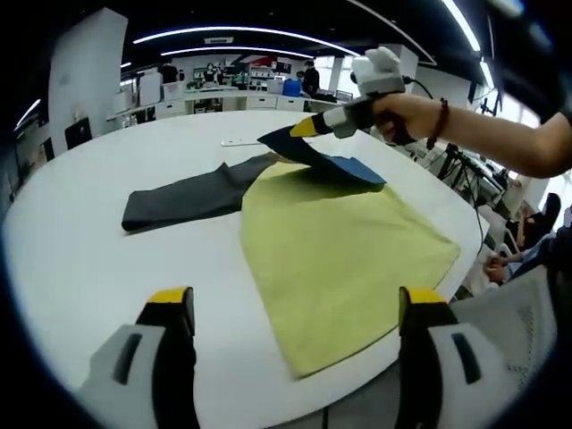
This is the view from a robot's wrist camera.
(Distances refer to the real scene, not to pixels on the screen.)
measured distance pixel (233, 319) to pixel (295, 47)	7583 mm
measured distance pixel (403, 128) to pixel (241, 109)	2611 mm
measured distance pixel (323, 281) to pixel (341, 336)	67 mm
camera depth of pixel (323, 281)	200 mm
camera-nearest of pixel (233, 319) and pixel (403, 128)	pixel (233, 319)
